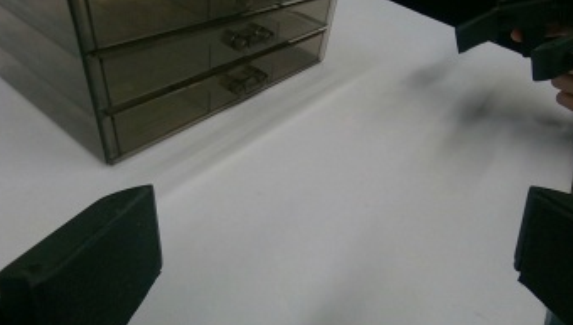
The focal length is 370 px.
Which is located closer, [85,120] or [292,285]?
[292,285]

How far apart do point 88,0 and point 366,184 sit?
0.19 m

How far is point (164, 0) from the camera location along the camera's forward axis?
198 millimetres

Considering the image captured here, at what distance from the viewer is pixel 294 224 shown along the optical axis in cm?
21.7

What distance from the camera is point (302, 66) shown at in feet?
1.15

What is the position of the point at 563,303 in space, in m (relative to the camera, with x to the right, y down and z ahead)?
(0.056, 0.029, 0.070)

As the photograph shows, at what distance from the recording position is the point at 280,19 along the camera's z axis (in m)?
0.28

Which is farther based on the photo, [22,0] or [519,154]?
[519,154]

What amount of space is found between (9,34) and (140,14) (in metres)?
0.09

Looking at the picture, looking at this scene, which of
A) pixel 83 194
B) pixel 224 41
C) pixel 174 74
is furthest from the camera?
pixel 224 41

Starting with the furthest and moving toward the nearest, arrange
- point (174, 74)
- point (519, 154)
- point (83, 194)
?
point (519, 154)
point (174, 74)
point (83, 194)

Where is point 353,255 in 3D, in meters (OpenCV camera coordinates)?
(0.038, 0.053, 0.207)

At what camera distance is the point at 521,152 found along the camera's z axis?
0.32 meters

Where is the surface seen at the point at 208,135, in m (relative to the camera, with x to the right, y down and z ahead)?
(-0.055, -0.019, 0.262)

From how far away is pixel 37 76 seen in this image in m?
0.22

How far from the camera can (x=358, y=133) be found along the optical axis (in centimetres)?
29.5

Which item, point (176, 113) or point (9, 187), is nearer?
point (9, 187)

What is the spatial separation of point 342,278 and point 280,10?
0.20 metres

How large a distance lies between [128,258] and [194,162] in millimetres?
170

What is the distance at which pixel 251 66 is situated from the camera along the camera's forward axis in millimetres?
286

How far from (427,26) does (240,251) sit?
1.458 ft

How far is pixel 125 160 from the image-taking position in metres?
0.23

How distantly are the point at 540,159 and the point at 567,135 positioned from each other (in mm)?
73
